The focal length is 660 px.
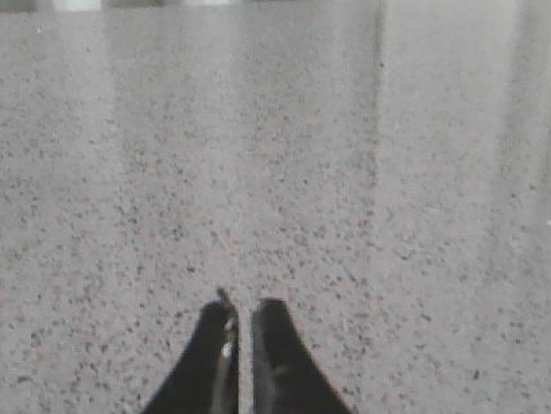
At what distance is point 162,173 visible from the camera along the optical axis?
0.330 m

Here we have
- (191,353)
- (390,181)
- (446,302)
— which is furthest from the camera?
(390,181)

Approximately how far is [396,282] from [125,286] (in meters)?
0.102

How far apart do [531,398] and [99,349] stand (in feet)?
0.445

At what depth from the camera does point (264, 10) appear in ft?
2.002

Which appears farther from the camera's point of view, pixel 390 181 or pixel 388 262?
pixel 390 181

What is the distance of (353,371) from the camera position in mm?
214

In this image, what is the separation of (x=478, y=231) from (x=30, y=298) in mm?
182

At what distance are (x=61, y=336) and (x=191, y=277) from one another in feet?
0.175

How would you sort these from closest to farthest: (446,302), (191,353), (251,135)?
(191,353) → (446,302) → (251,135)

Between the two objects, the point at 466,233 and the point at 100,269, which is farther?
the point at 466,233

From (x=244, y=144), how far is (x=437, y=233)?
0.404ft

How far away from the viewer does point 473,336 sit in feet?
0.748

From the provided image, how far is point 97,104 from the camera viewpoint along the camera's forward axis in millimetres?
413

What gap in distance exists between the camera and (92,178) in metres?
0.327

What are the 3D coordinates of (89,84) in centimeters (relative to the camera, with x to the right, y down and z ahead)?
(-12.8, -8.4, 44.5)

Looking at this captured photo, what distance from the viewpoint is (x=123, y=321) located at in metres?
0.233

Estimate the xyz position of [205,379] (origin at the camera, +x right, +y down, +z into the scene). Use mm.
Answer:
(-9, 22, 87)

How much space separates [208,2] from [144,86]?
231 millimetres

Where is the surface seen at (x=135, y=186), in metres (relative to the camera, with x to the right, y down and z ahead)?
(-0.068, -0.010, 0.318)

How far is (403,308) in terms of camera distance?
240 millimetres

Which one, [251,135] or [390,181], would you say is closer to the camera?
[390,181]

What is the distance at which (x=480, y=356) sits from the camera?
22.0 centimetres
